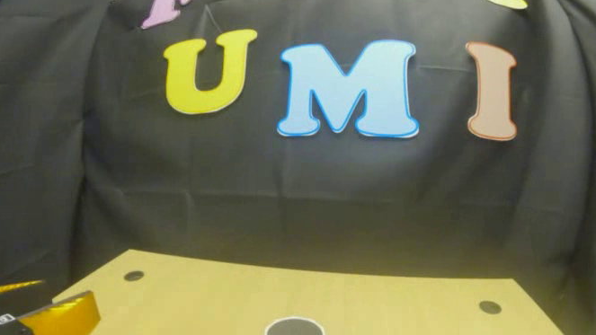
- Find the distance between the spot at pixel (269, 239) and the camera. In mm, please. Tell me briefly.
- Roughly 745 mm.
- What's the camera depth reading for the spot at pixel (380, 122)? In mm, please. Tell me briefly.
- About 669 mm.
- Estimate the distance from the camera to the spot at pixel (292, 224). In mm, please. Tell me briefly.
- I'd say 729 mm.
